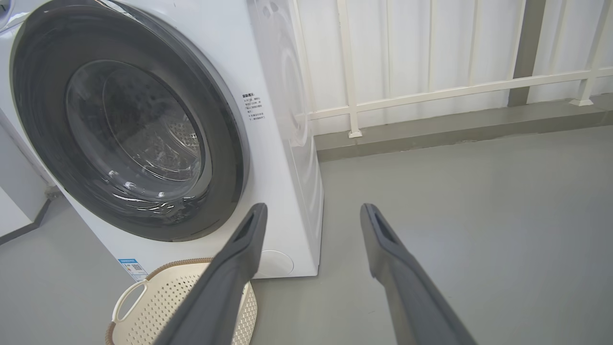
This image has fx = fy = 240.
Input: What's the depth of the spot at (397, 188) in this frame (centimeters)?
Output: About 91.2cm.
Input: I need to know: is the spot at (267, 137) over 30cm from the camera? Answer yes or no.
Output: Yes
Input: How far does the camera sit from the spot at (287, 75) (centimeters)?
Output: Maybe 50.8cm.
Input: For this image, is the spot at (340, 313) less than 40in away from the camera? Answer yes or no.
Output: Yes
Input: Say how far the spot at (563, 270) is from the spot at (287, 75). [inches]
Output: 29.2in
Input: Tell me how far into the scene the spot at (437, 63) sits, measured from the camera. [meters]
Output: The depth is 1.102m.
